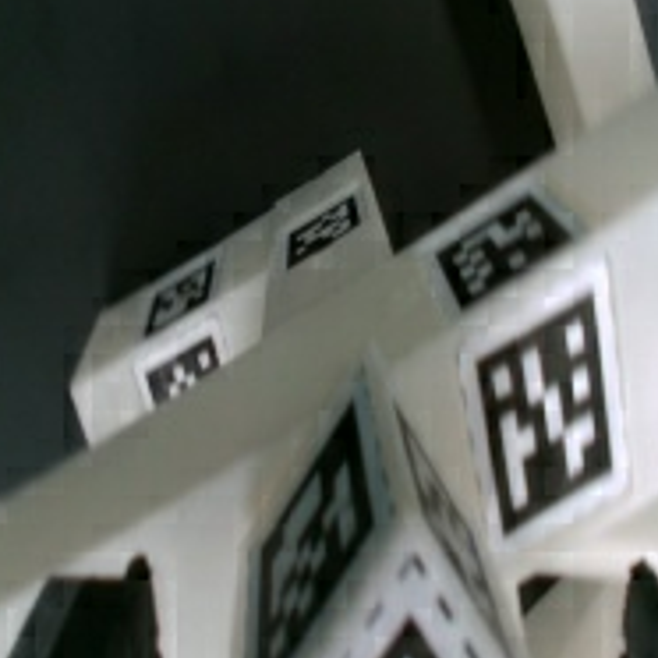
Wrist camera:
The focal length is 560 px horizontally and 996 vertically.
If you measured from the camera, would the spot at (624, 405) or the spot at (284, 263) be closer?
A. the spot at (284, 263) B. the spot at (624, 405)
Answer: B
Depth reading at the spot at (61, 5)?
A. 11.3 inches B. 6.8 inches
Answer: B
I'm checking: the spot at (214, 40) further than 9.9 inches from the camera?
A. Yes B. No
Answer: B
The spot at (610, 107): less than 10 inches from camera?
A. Yes B. No
Answer: A
